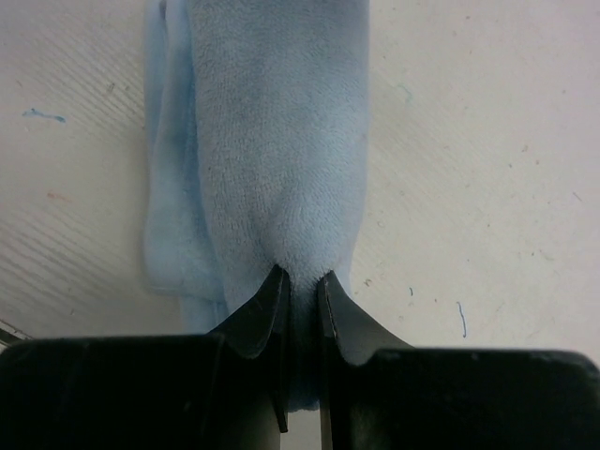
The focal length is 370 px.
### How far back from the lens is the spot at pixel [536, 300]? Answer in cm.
26.6cm

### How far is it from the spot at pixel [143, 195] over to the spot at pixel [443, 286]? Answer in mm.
185mm

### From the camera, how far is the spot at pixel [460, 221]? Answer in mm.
244mm

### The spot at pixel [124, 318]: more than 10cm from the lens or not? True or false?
true

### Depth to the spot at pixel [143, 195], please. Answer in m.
0.178m

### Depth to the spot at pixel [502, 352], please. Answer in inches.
1.3in

